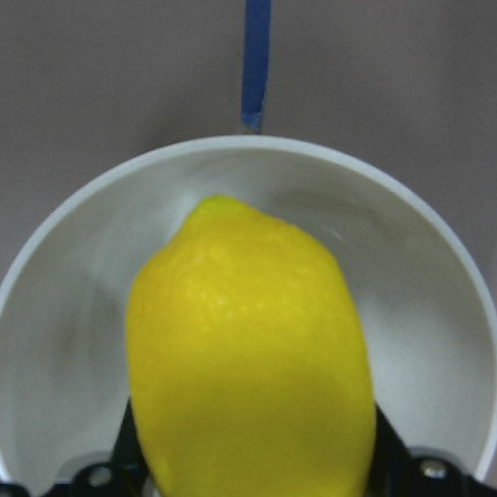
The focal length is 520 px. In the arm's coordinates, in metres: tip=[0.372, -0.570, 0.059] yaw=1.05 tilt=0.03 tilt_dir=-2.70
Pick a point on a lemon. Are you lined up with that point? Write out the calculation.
Lemon: at (252, 350)
Going straight down, the gripper lands at: (249, 419)
Gap right in the picture ≈ 0.000 m
Gap up in the picture ≈ 0.034 m
Picture right, in the arm's axes = (cos(yaw), sin(yaw)) = (cos(1.05), sin(1.05)) = (0.498, 0.867)
Picture up, in the arm's axes = (-sin(yaw), cos(yaw)) = (-0.867, 0.498)
Move = gap right × picture right + gap up × picture up = 0.000 × (0.498, 0.867) + 0.034 × (-0.867, 0.498) = (-0.029, 0.017) m
Goal = tip + move = (0.372, -0.570) + (-0.029, 0.017) = (0.343, -0.553) m
Length of the move = √((-0.029)² + 0.017²) = 0.034 m
Lined up (within 0.02 m)? 0.034 ≥ 0.02, so no
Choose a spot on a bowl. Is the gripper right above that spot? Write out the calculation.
Bowl: at (65, 298)
Going straight down, the gripper lands at: (249, 419)
Gap right in the picture ≈ -0.061 m
Gap up in the picture ≈ 0.035 m
Picture right, in the arm's axes = (cos(yaw), sin(yaw)) = (cos(1.05), sin(1.05)) = (0.498, 0.867)
Picture up, in the arm's axes = (-sin(yaw), cos(yaw)) = (-0.867, 0.498)
Move = gap right × picture right + gap up × picture up = -0.061 × (0.498, 0.867) + 0.035 × (-0.867, 0.498) = (-0.061, -0.035) m
Goal = tip + move = (0.372, -0.570) + (-0.061, -0.035) = (0.311, -0.605) m
Length of the move = √((-0.061)² + (-0.035)²) = 0.070 m
Lined up (within 0.02 m)? 0.070 ≥ 0.02, so no
